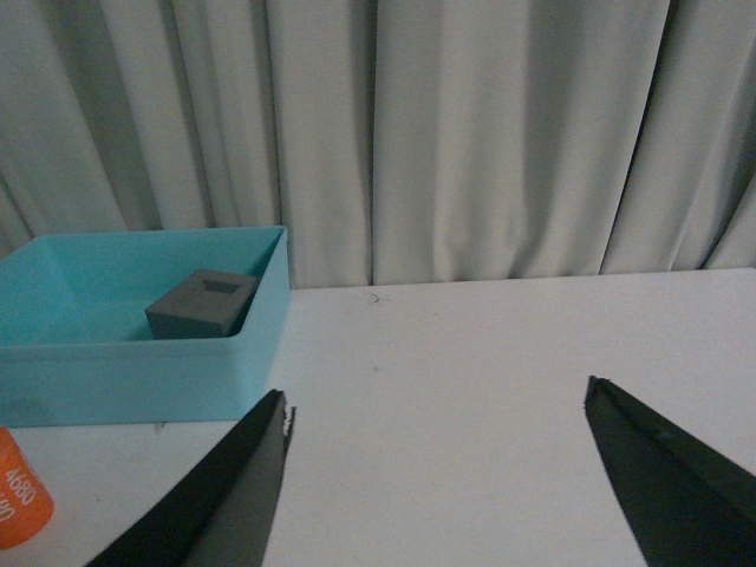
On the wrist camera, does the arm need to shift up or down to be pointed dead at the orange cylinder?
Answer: Go down to aim at the orange cylinder.
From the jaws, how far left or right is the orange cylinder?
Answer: 10.4 inches to the left, more or less.
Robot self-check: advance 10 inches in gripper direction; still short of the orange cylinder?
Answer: no
